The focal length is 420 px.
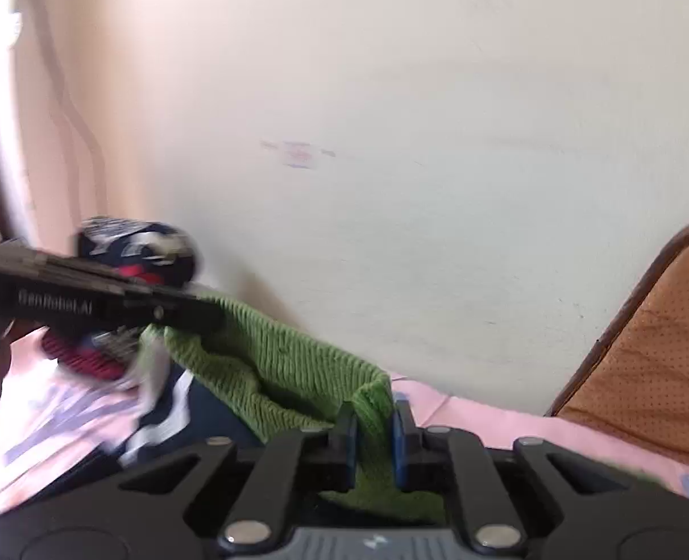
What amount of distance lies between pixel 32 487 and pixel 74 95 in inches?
26.72

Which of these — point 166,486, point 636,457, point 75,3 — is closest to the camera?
point 166,486

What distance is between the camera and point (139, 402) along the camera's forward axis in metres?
0.37

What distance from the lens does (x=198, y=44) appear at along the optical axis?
0.43 metres

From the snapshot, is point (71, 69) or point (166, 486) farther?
point (71, 69)

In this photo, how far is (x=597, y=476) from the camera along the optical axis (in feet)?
0.21

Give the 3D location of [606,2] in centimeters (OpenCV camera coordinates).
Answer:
(16.7, -18.8, 19.2)

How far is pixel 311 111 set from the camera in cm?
37.6

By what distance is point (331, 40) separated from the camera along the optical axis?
33.3 cm

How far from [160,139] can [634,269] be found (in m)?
0.59

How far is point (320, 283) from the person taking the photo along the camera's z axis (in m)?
0.45

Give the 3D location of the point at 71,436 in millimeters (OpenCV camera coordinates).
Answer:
(-267, 144, 326)

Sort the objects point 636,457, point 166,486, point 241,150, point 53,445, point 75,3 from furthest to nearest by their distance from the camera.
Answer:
point 75,3
point 241,150
point 53,445
point 636,457
point 166,486

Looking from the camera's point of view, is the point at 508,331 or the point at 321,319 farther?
the point at 321,319

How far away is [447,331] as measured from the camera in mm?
371

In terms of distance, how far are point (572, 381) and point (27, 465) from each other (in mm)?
497

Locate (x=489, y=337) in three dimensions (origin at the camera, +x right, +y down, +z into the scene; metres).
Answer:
(0.124, 0.048, 0.345)

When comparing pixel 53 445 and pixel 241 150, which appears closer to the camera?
pixel 53 445

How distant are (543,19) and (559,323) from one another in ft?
0.75

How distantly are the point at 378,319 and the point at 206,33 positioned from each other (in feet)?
1.27

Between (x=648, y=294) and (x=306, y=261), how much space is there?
1.083ft

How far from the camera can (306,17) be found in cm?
33.9

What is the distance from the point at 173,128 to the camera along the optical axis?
51.8 centimetres
